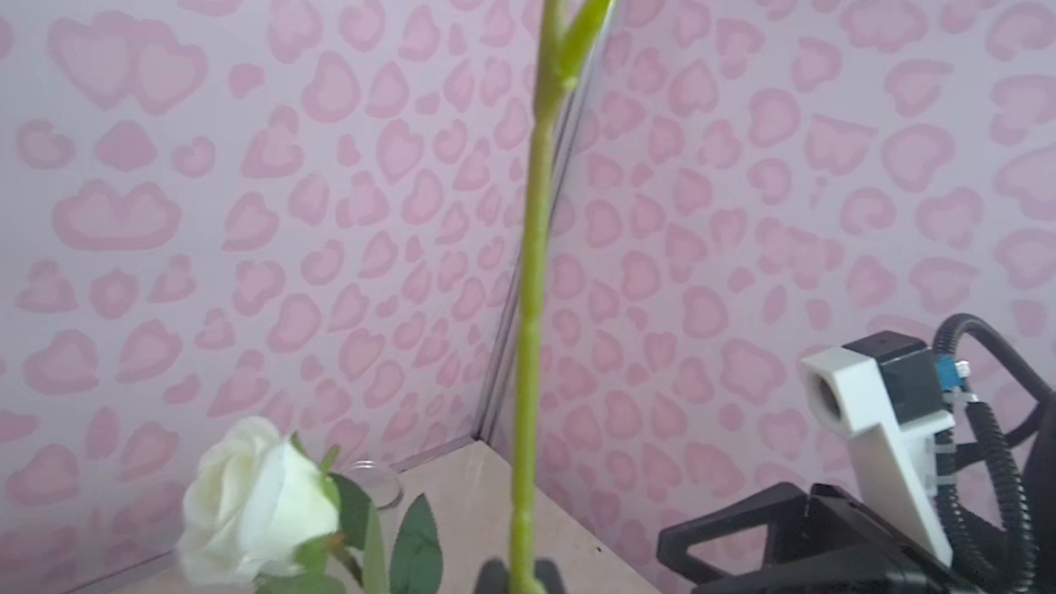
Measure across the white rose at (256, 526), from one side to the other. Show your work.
True size ≈ 4.9 cm
Opposite edges: (198, 473), (294, 560)
Size in pixels = sqrt((294 - 198)^2 + (560 - 473)^2) = 130 px
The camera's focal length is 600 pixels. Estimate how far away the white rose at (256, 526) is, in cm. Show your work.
Depth = focal length * true size / size in pixels = 600 * 4.9 / 130 = 22.6 cm
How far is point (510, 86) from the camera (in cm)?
86.4
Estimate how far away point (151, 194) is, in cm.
56.4
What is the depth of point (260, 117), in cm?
61.7
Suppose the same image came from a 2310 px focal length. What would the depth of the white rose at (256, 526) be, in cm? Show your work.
Depth = focal length * true size / size in pixels = 2310 * 4.9 / 130 = 87.1 cm
